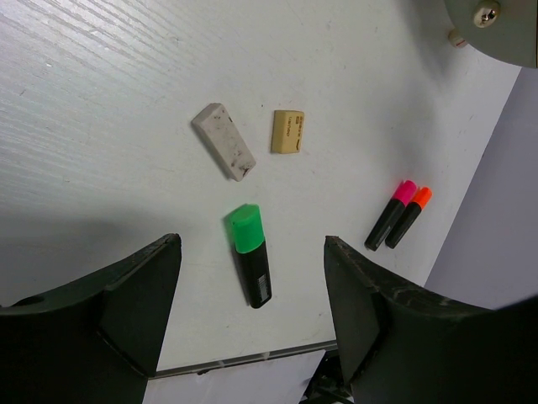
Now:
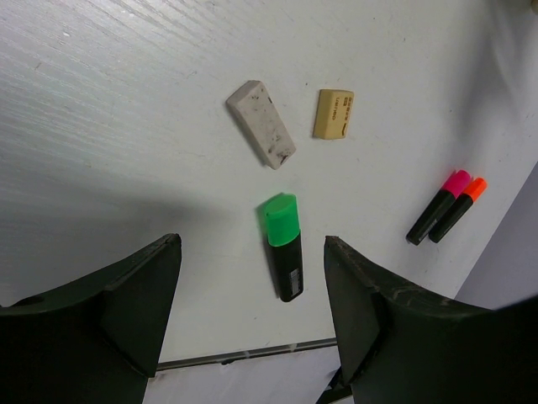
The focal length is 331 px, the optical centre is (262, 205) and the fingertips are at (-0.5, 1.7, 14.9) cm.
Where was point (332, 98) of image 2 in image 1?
[285, 118]
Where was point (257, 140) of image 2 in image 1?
[221, 156]
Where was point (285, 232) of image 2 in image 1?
[251, 239]
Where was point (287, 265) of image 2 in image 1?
[254, 271]
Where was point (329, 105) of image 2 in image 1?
[283, 124]
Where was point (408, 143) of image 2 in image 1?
[357, 157]
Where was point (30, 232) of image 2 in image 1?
[10, 245]
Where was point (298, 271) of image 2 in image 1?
[266, 277]
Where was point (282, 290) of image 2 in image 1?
[252, 297]
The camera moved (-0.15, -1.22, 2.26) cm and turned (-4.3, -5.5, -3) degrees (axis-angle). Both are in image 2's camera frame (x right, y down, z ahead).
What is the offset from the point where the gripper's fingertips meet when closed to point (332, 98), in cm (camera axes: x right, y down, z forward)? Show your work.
Match in image 1: (285, 118)
Lens distortion: small
Corrected for the turn = (285, 118) rotated by (4.3, 5.5, 3) degrees = (324, 92)
Disparity in x = 324 - 332 = -8 px, too small to triangulate
Estimated depth ≈ 21.5 cm
Right of the camera = (x - centre x) * depth / focal length = (332 - 262) * 21.5 / 331 = 4.5 cm
Down from the camera = (y - centre y) * depth / focal length = (98 - 205) * 21.5 / 331 = -7.0 cm
Offset = (right, down, depth) - fingertips = (4.5, -7.0, 21.5) - (-0.5, 1.7, 14.9) = (5.0, -8.7, 6.6) cm
Is that point where the fingertips would close? no
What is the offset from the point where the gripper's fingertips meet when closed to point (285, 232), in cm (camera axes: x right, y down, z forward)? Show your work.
Match in image 1: (251, 239)
Lens distortion: small
Corrected for the turn = (251, 239) rotated by (4.3, 5.5, 3) degrees = (282, 214)
Disparity in y = 214 - 232 = -18 px
Pixels from centre = 214 - 205 = 9 px
Depth = (focal length * move down - pixels from centre * move ahead) / disparity = (331 * (-1.22) - 9 * 2.26) / (-18) = (-403.82 - 20.34) / (-18) = -424.16 / (-18) = 23.6 cm
Right of the camera = (x - centre x) * depth / focal length = (285 - 262) * 23.6 / 331 = 1.6 cm
Down from the camera = (y - centre y) * depth / focal length = (232 - 205) * 23.6 / 331 = 1.9 cm
Offset = (right, down, depth) - fingertips = (1.6, 1.9, 23.6) - (-0.5, 1.7, 14.9) = (2.1, 0.2, 8.7) cm
Is that point where the fingertips would close? no
